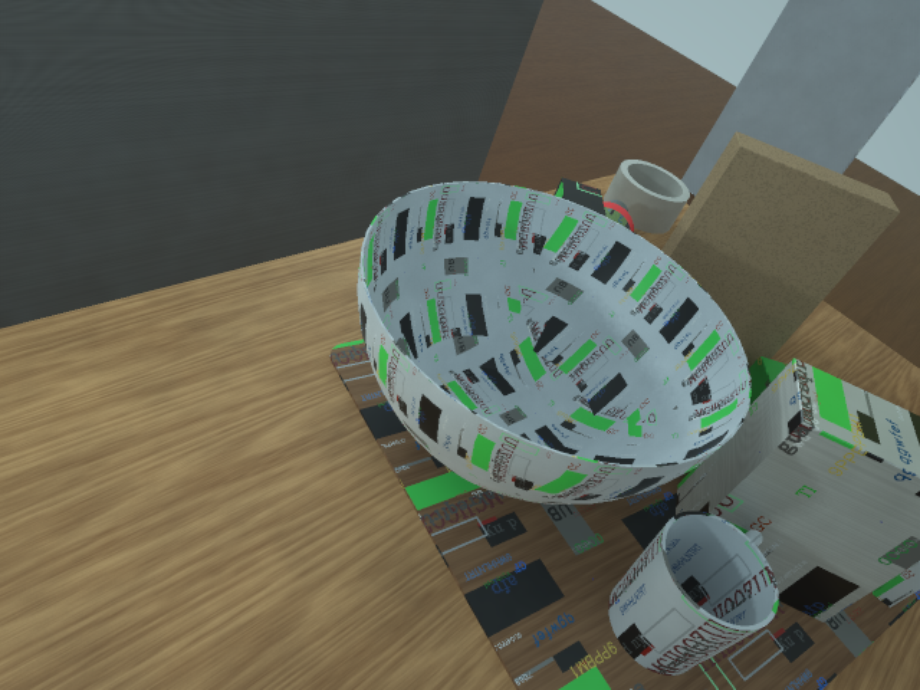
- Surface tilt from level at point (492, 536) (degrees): 0
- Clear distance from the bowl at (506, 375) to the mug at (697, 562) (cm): 2.1
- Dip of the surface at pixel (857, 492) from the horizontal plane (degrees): 90
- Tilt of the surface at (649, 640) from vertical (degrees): 3
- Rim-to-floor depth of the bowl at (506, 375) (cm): 12.7
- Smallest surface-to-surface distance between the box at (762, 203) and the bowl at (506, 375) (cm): 9.2
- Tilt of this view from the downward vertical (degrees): 49
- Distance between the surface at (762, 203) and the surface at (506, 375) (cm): 25.7
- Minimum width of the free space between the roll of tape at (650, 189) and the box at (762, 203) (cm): 18.6
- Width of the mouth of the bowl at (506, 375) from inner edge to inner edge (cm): 25.4
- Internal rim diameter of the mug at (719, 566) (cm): 6.7
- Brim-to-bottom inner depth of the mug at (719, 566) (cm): 7.1
